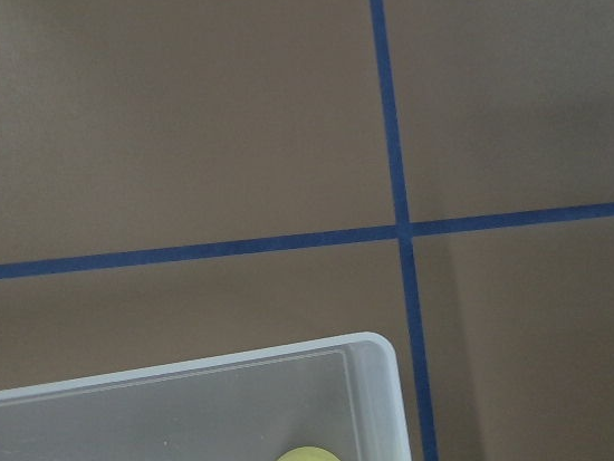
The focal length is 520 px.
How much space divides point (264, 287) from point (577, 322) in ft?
0.82

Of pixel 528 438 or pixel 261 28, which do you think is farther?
pixel 261 28

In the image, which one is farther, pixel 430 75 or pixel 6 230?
pixel 430 75

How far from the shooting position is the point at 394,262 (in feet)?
1.34

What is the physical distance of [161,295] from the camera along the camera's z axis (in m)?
0.39

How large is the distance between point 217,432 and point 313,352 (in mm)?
91

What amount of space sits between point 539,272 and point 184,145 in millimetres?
300

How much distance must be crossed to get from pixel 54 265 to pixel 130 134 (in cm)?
11.6

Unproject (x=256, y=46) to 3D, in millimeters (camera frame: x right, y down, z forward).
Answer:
(-42, -151, 428)

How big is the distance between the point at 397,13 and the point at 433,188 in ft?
0.50

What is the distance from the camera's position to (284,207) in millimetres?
407

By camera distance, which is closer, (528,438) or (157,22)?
(528,438)

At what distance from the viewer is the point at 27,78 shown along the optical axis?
41.3cm

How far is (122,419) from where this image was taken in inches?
14.84

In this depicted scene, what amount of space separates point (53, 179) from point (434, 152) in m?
0.30

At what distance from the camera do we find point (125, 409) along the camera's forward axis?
37.9 cm

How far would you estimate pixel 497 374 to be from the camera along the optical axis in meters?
0.40

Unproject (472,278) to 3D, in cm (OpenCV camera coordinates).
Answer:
(13.2, 3.8, 41.2)

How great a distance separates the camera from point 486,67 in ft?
1.43

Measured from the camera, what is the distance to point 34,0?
1.398 feet

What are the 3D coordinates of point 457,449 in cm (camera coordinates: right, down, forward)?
(11.3, 16.6, 38.9)
